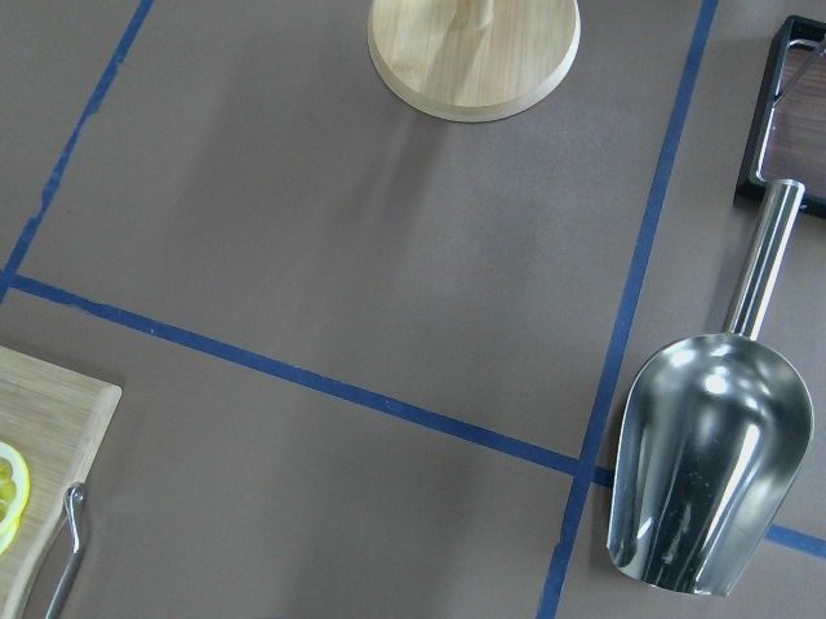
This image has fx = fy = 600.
* **width across the handle at [784, 194]:** 17 mm.
* **the handle at [784, 194] len:** 89 mm.
* **sensor-to-handle at [784, 194] distance:** 327 mm.
* **depth of the metal scoop at [715, 435]:** 329 mm.
